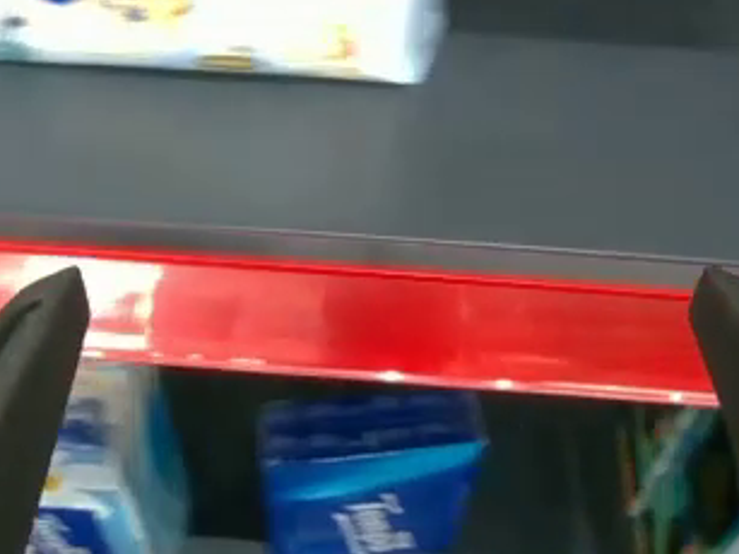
| the spot at pixel 499,169 distance from viewpoint | 267 millimeters |
| the spot at pixel 347,196 distance from the spot at pixel 552,299 | 71 millimeters |
| real distance the spot at pixel 528,307 to the spot at pixel 352,480 | 271 millimeters |
| the spot at pixel 352,480 vs the spot at pixel 684,362 farther | The spot at pixel 352,480 |
| camera depth of the spot at pixel 347,196 | 254 millimeters |
